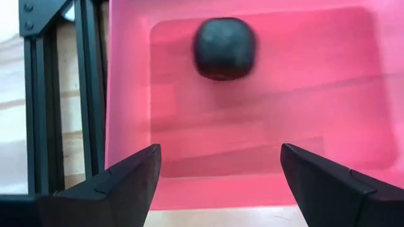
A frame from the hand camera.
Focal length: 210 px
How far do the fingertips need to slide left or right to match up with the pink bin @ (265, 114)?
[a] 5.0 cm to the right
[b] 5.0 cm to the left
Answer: a
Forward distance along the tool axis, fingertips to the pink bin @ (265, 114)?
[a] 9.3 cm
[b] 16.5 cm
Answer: a
